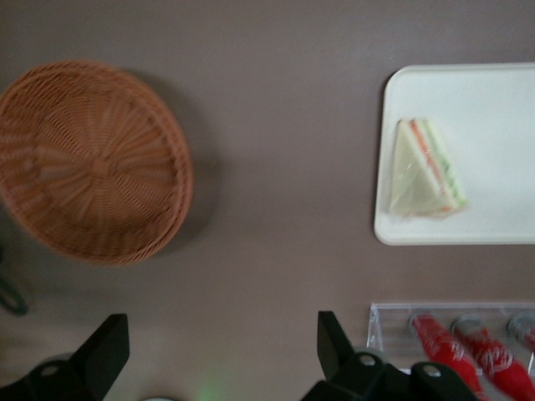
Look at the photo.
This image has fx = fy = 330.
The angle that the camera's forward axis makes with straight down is 16 deg.
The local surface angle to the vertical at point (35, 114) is 40 deg.
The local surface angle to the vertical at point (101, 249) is 34 deg.
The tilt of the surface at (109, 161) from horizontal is 3 deg.
